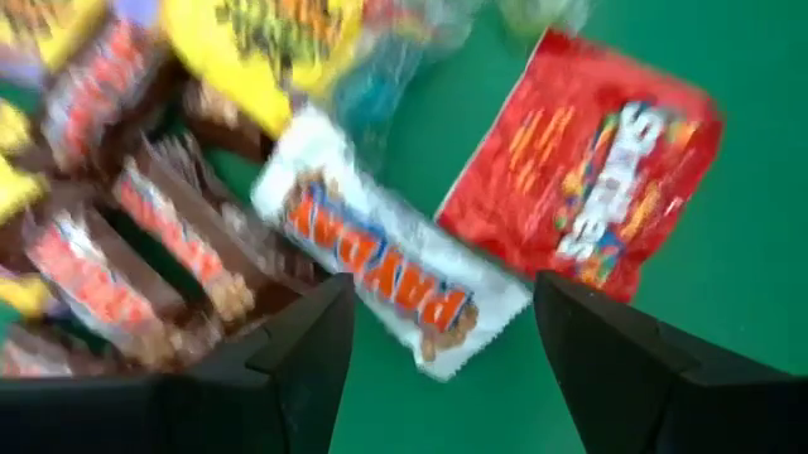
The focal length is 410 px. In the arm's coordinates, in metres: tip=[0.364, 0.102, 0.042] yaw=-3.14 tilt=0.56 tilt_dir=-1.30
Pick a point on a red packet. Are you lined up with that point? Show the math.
Red packet: at (594, 164)
Where the gripper would land: (447, 296)
Offset right in the image ≈ 0.052 m
Offset up in the image ≈ 0.047 m
Image right, in the arm's axes = (cos(yaw), sin(yaw)) = (cos(-3.14), sin(-3.14)) = (-1.000, -0.002)
Image up, in the arm's axes = (-sin(yaw), cos(yaw)) = (0.002, -1.000)
Move = offset right × image right + offset up × image up = 0.052 × (-1.000, -0.002) + 0.047 × (0.002, -1.000) = (-0.052, -0.047) m
New position = tip + move = (0.364, 0.102) + (-0.052, -0.047) = (0.312, 0.055) m
Length of the move = √((-0.052)² + (-0.047)²) = 0.070 m
Lined up (within 0.02 m)? 0.070 ≥ 0.02, so no
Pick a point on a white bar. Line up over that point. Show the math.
White bar: at (378, 257)
Where the gripper would land: (447, 296)
Offset right in the image ≈ -0.024 m
Offset up in the image ≈ 0.013 m
Image right, in the arm's axes = (cos(yaw), sin(yaw)) = (cos(-3.14), sin(-3.14)) = (-1.000, -0.002)
Image up, in the arm's axes = (-sin(yaw), cos(yaw)) = (0.002, -1.000)
Move = offset right × image right + offset up × image up = -0.024 × (-1.000, -0.002) + 0.013 × (0.002, -1.000) = (0.024, -0.013) m
New position = tip + move = (0.364, 0.102) + (0.024, -0.013) = (0.388, 0.089) m
Length of the move = √(0.024² + (-0.013)²) = 0.027 m
Lined up to begin with (within 0.02 m)? 0.027 ≥ 0.02, so no
